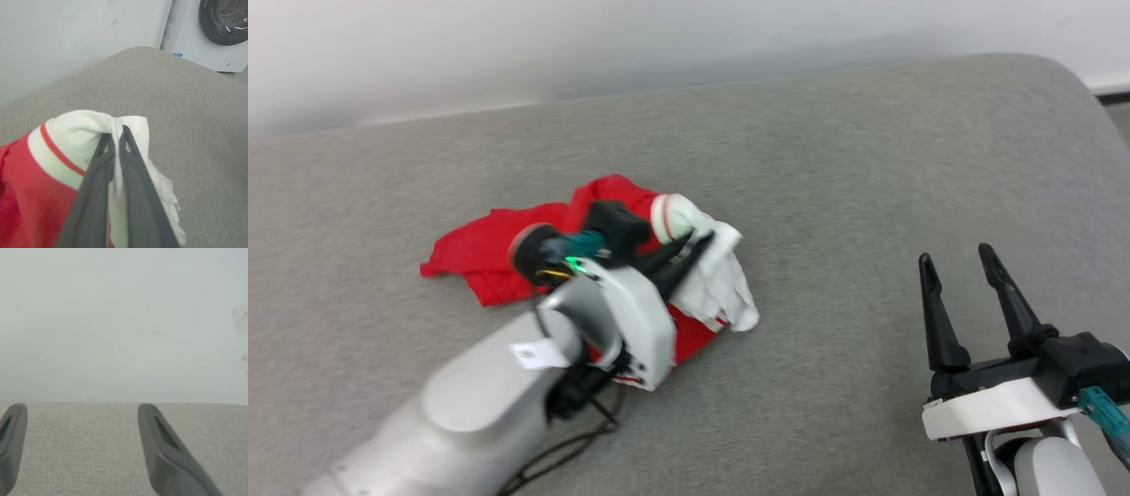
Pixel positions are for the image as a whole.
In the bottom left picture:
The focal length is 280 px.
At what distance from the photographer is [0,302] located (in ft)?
1.781

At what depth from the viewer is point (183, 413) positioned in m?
0.432

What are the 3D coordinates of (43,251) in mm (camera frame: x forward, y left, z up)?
(525, 151, 226)

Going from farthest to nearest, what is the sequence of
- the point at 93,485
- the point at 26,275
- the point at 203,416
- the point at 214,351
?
the point at 214,351 → the point at 26,275 → the point at 203,416 → the point at 93,485

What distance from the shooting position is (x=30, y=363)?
23.32 inches

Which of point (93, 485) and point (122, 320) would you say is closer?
point (93, 485)

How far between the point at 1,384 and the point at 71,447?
0.363 meters

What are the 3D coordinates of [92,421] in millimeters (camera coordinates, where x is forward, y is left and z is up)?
(379, 43, -67)

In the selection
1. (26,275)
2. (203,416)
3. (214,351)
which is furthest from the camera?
(214,351)

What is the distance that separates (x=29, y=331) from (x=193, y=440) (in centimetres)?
39.2

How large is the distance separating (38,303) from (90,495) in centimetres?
41.9

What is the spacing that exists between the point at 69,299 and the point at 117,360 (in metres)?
0.162

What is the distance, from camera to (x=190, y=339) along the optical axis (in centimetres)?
62.1

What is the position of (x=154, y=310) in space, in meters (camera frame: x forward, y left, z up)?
(0.590, -0.059, 0.123)

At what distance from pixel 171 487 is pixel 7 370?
58.1 cm

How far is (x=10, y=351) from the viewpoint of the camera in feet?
1.895

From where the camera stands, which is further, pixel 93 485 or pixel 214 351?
pixel 214 351

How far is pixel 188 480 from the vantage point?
75mm

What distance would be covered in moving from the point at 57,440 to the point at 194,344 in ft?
1.310

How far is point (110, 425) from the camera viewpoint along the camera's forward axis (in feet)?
1.224

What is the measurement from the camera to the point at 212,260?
57.3 centimetres

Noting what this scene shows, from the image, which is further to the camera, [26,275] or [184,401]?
[184,401]

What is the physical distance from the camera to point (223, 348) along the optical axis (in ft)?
2.090
